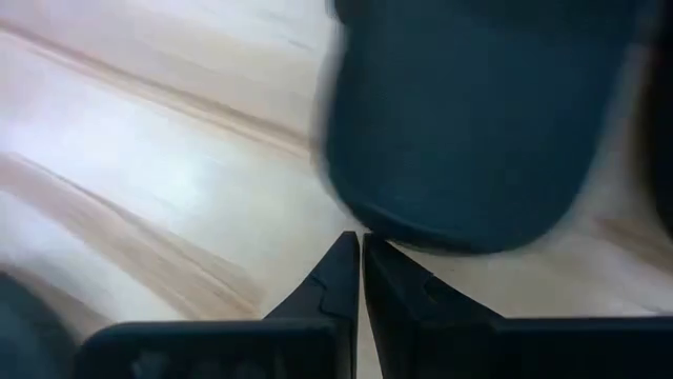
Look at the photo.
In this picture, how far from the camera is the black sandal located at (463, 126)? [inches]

Around 4.4 inches.

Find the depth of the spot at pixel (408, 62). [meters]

Around 0.114 meters.

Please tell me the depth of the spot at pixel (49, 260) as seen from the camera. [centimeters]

Around 15.3 centimeters.

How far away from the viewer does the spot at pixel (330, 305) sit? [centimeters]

Around 6.3 centimeters.

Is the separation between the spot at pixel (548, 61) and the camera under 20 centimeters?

Yep.

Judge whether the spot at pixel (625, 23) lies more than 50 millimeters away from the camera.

Yep.

